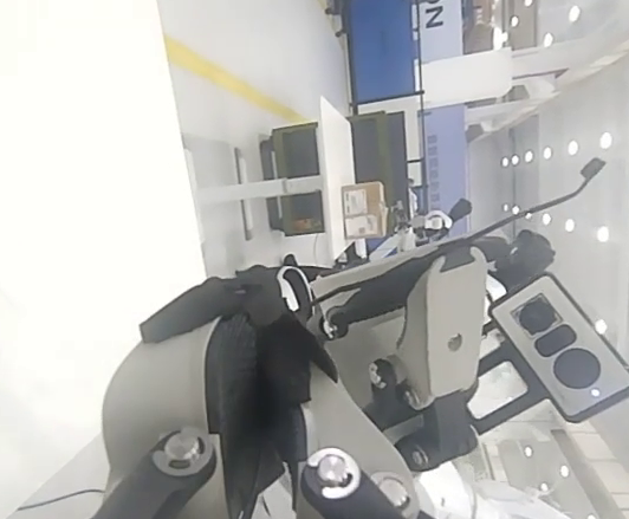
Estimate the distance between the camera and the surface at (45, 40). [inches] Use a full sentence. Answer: Along the camera's viewing axis, the surface at (45, 40) is 15.7 in out.
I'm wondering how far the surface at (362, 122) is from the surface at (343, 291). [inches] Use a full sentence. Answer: The surface at (362, 122) lies at a distance from the surface at (343, 291) of about 123.5 in.
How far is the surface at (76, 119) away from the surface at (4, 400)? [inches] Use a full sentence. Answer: The surface at (76, 119) and the surface at (4, 400) are 9.0 in apart.
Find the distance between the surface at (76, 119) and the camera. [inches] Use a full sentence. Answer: The surface at (76, 119) appears at a camera distance of 16.7 in.
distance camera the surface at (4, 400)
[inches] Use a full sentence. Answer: The depth of the surface at (4, 400) is 12.1 in.
